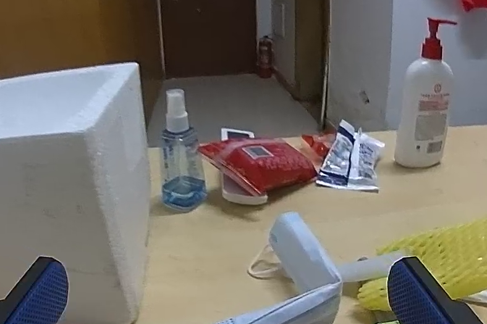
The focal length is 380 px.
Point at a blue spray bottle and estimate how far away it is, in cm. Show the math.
Location: (181, 166)
Edges: (183, 92), (183, 212)
Size in pixels = 212 - 92 = 120 px
True size ~ 13.1 cm
Depth = focal length * true size / size in pixels = 380 * 13.1 / 120 = 41.5 cm
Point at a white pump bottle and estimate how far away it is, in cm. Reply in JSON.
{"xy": [425, 114], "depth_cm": 43.8}
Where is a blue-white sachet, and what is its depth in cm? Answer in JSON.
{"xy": [351, 160], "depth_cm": 46.5}
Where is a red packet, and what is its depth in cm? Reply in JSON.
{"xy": [261, 163], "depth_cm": 38.7}
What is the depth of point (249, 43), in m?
4.083
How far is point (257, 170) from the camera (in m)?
0.383
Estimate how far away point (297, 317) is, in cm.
22.5
